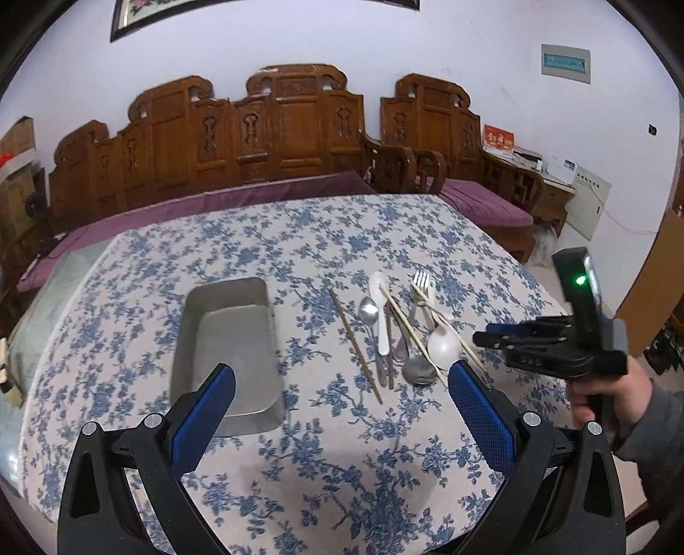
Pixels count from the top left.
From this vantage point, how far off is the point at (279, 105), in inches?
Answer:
42.2 in
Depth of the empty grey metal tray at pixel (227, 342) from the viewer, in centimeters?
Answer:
33.6 cm
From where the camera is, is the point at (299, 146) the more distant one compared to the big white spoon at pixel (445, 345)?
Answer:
Yes
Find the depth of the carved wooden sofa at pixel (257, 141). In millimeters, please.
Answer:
1131 mm
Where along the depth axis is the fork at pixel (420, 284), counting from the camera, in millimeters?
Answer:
443 mm
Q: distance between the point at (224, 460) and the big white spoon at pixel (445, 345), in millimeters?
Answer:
301 mm
